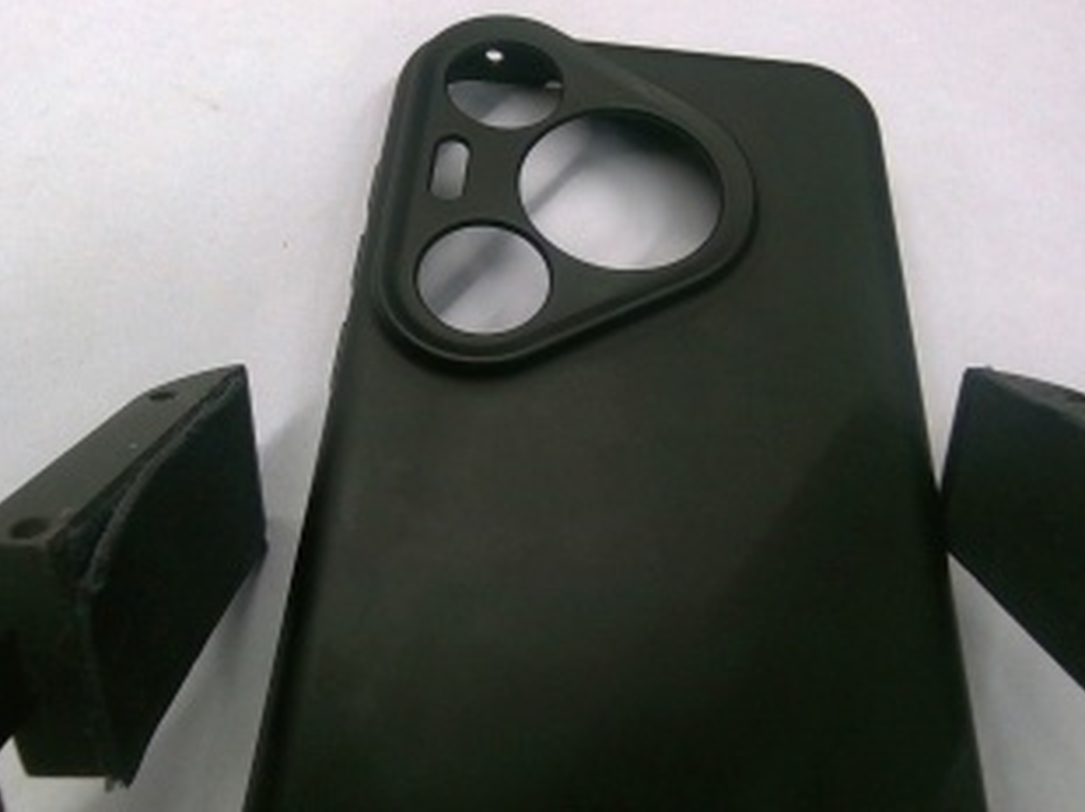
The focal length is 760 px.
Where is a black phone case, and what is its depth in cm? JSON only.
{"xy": [617, 610], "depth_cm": 8.7}
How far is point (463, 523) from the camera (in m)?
0.091
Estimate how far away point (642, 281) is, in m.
0.102
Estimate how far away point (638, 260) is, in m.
0.118
